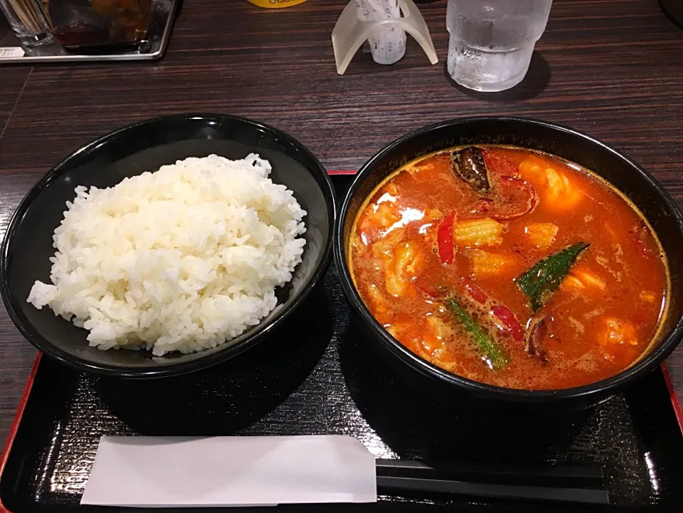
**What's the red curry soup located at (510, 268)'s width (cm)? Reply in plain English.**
The width of the red curry soup located at (510, 268) is 17.1 cm.

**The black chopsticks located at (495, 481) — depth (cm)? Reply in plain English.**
The black chopsticks located at (495, 481) is at a depth of 35.7 cm.

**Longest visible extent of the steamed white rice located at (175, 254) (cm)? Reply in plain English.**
The actual length of the steamed white rice located at (175, 254) is close to 16.5 cm.

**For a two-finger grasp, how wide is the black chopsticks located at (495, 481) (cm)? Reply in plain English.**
Measured across, the black chopsticks located at (495, 481) comes to 1.5 cm.

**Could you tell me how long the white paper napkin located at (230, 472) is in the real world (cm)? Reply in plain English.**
The true length of the white paper napkin located at (230, 472), not its pixel size, is 13.7 cm.

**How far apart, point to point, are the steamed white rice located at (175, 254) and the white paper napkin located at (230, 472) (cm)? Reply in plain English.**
The straight-line distance between the steamed white rice located at (175, 254) and the white paper napkin located at (230, 472) is 12.3 cm.

